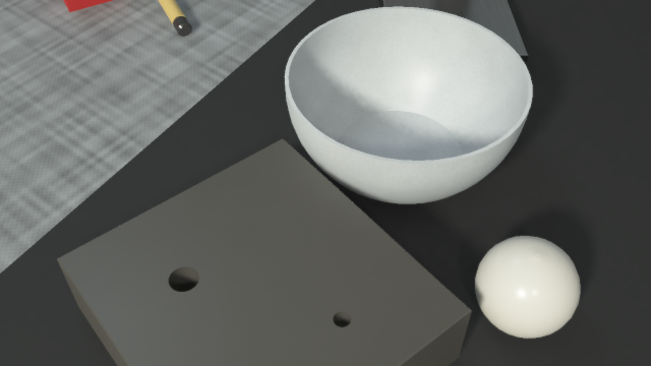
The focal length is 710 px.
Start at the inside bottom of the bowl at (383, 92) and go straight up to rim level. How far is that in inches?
1.6 in.

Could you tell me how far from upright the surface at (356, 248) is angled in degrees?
90 deg.

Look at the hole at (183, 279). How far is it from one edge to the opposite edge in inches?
0.4 in.

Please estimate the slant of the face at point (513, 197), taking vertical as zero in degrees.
90 deg.

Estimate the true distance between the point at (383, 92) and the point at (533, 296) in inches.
5.0 in.

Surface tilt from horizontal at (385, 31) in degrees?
82 deg.

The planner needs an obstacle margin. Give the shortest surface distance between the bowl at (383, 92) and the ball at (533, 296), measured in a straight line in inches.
1.0 in.

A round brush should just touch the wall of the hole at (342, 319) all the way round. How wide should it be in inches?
0.2 in.

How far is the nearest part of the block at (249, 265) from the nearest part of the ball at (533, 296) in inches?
0.4 in.

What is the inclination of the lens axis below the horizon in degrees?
47 deg.

